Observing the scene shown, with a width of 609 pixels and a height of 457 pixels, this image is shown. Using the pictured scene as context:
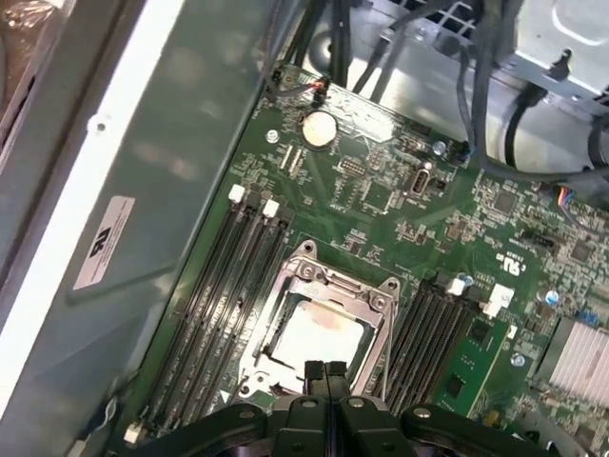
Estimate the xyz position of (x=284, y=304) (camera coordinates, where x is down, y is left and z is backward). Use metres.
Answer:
(0.042, 0.010, -0.222)

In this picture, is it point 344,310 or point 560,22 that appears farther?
point 344,310

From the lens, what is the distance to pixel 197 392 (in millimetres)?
225

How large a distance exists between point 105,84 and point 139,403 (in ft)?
0.676

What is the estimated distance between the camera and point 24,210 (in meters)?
0.074

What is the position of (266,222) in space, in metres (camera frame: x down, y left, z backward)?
(-0.006, 0.020, -0.216)

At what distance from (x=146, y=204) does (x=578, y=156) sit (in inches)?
10.43

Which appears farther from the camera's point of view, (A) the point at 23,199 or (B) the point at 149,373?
(B) the point at 149,373

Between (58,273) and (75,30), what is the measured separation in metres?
0.048

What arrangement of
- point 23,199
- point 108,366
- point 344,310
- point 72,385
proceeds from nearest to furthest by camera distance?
1. point 23,199
2. point 72,385
3. point 108,366
4. point 344,310

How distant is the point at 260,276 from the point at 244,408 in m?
0.117

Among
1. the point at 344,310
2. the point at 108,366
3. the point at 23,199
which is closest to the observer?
the point at 23,199

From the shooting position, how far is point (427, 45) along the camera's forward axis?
0.240 m

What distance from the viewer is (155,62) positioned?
7.6 cm

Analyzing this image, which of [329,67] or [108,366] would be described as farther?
[329,67]

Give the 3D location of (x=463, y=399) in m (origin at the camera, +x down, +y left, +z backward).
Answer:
(0.091, -0.088, -0.204)

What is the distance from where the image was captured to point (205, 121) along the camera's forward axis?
157mm

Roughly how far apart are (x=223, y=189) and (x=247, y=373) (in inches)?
4.35

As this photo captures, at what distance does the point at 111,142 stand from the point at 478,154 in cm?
18.9

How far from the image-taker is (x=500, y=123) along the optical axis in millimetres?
243

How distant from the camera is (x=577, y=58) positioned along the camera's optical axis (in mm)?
147

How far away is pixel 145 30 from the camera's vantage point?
0.247 feet

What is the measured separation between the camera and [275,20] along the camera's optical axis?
18.1 centimetres
